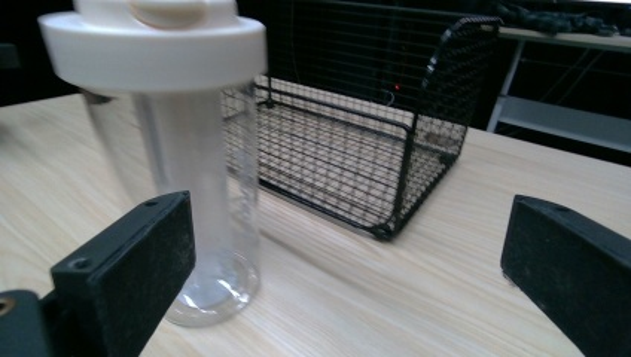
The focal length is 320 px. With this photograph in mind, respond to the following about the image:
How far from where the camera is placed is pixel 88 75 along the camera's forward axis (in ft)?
0.37

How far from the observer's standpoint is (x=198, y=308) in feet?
0.64

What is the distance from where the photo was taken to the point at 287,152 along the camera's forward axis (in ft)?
1.32

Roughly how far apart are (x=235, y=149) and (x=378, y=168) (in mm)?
247

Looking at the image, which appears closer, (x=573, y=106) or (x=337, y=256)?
(x=337, y=256)

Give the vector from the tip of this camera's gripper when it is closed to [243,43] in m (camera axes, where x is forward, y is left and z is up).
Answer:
(0.015, 0.037, 0.060)

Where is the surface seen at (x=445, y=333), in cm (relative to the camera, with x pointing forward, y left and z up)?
(20.5, -8.3, -9.9)

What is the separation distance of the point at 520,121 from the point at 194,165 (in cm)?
206.7

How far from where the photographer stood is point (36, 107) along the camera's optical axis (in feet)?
1.59

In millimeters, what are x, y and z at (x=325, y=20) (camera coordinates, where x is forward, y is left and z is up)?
(1646, -52, 809)

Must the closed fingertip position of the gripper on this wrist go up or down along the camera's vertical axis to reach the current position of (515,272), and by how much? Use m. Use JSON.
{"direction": "down", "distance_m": 0.019}

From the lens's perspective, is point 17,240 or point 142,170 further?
point 17,240

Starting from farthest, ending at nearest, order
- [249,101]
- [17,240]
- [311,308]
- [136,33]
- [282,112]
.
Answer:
[282,112] > [17,240] > [311,308] > [249,101] > [136,33]

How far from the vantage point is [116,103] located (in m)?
0.12

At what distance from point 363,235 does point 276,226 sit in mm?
77

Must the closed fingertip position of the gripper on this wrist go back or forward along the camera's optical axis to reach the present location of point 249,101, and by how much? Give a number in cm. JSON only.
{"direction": "forward", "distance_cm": 4.4}

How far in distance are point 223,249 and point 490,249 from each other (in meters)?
0.22

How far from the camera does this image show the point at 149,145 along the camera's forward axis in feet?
0.44

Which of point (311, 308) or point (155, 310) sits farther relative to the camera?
point (311, 308)

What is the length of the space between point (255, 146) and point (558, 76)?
200.0 centimetres

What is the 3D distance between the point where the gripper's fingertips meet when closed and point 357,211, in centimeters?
20.0

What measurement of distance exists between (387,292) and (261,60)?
17.7cm

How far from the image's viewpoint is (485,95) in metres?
1.82

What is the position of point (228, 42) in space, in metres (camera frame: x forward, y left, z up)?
(0.122, 0.033, 0.052)

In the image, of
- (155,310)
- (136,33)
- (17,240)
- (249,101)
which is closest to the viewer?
(155,310)

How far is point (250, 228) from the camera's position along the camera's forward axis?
19.9 cm

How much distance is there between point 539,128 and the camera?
69.51 inches
